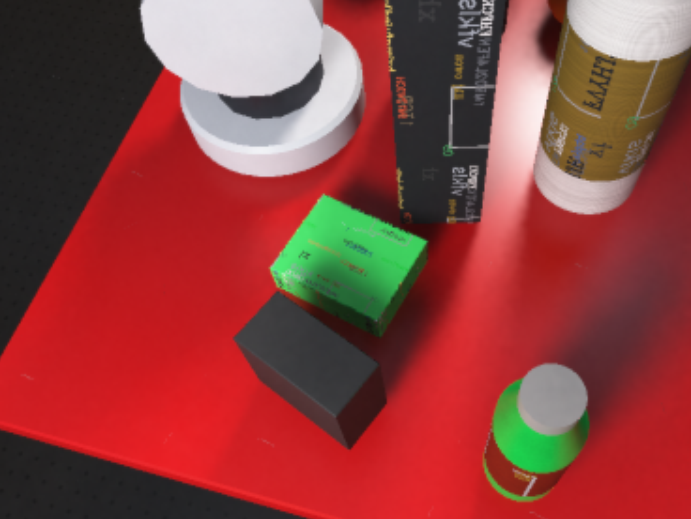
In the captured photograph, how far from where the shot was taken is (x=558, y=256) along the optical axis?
0.486 metres

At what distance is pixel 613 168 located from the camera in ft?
1.484

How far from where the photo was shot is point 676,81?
39.7cm

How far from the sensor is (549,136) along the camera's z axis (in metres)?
0.466

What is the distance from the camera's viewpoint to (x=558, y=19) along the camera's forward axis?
57.7 cm

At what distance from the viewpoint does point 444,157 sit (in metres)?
0.442

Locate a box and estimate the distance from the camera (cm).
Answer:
(314, 369), 38.8 cm

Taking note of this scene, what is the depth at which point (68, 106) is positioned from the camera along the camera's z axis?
62.28 inches

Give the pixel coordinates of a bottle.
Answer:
[536,433]

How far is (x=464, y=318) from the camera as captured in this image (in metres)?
0.471
